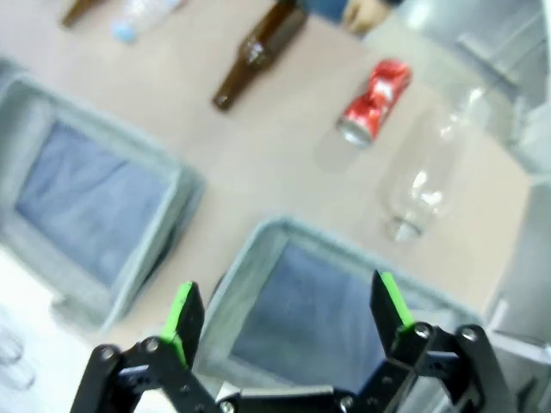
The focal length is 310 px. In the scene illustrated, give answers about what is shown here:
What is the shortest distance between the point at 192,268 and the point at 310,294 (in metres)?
0.14

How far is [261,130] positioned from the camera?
1.231ft

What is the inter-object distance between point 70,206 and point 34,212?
0.225ft

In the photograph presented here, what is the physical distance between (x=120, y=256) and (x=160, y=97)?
21.4 centimetres

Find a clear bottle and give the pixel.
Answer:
[421, 184]

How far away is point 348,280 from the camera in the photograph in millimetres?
342

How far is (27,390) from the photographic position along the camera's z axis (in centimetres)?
37.4

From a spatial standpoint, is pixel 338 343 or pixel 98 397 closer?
pixel 98 397

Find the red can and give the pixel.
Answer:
[372,101]

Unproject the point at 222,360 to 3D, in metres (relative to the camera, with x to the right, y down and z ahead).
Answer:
(-0.051, 0.157, 0.315)

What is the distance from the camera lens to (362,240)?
357 mm

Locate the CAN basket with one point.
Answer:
[284,231]

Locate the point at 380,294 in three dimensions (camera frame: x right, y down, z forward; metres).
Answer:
(0.048, 0.034, 0.127)

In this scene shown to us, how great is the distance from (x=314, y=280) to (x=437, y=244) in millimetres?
163

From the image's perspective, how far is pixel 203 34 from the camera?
15.39 inches

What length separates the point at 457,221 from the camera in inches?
14.00

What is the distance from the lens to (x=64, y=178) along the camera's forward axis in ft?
1.15

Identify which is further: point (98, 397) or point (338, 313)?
point (338, 313)

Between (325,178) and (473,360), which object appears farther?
(325,178)

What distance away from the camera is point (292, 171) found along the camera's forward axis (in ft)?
1.22
